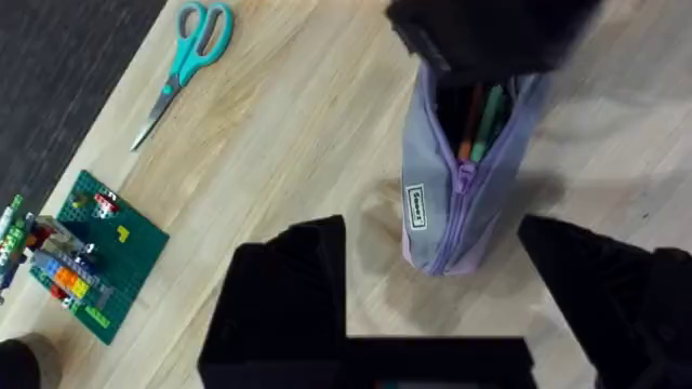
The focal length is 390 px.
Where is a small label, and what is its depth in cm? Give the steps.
Position in the image: (414, 190)
Edge pixels: (414, 185), (418, 229)
Size in the image = sqrt((418 - 414)**2 + (229 - 185)**2) = 44 px
Real size ~ 3.8 cm
Distance from the camera = focal length * real size / size in the image = 390 * 3.8 / 44 = 33.7 cm
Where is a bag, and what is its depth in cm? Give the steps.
Position in the image: (455, 190)
Edge pixels: (403, 153), (512, 181)
Size in the image = sqrt((512 - 403)**2 + (181 - 153)**2) = 113 px
Real size ~ 9.0 cm
Distance from the camera = focal length * real size / size in the image = 390 * 9.0 / 113 = 31.1 cm
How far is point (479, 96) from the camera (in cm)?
35.2
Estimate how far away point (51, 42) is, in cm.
166.8
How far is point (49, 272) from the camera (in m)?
0.424
